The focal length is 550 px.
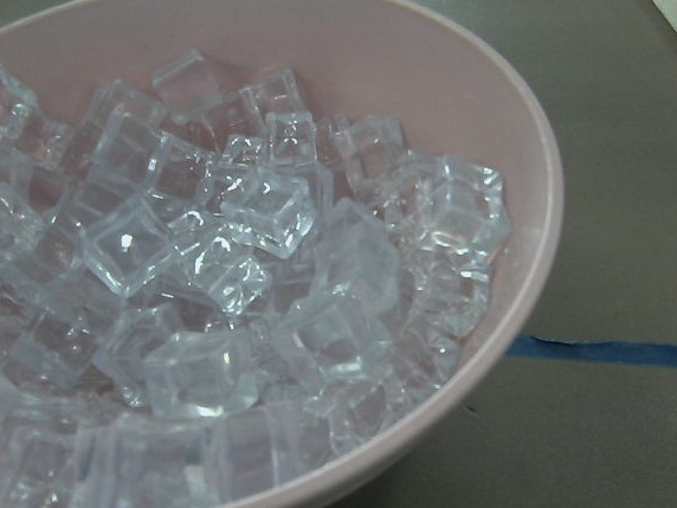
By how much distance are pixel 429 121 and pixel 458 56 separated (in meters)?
0.027

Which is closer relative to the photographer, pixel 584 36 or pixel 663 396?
pixel 663 396

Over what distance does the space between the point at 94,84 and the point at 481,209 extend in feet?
0.513

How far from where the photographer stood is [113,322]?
0.580ft

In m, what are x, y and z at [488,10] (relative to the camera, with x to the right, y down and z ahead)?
(0.105, -0.172, 0.388)

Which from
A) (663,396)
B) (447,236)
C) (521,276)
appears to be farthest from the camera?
(663,396)

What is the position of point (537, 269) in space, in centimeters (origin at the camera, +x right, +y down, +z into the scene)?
(4.3, 0.3, 11.8)

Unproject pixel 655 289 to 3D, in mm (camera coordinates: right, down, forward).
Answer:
(134, 15, 233)

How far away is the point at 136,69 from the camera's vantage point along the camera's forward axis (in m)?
0.221

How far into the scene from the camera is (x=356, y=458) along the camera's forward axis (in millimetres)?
96

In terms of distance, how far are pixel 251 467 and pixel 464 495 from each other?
0.102 meters

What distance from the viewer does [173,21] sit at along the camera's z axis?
0.718 feet

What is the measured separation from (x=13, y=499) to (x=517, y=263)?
0.126 metres

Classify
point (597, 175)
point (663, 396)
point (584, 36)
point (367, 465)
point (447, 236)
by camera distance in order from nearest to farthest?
point (367, 465), point (447, 236), point (663, 396), point (597, 175), point (584, 36)

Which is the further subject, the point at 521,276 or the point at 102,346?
the point at 102,346

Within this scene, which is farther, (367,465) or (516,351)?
(516,351)

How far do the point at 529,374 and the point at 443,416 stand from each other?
0.399 feet

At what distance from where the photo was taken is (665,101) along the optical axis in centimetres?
31.4

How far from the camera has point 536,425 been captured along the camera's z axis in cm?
19.7

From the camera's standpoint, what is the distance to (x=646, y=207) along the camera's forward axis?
263 mm

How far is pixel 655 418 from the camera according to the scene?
0.197m

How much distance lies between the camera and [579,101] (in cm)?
31.7

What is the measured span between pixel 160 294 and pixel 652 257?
20.7 cm
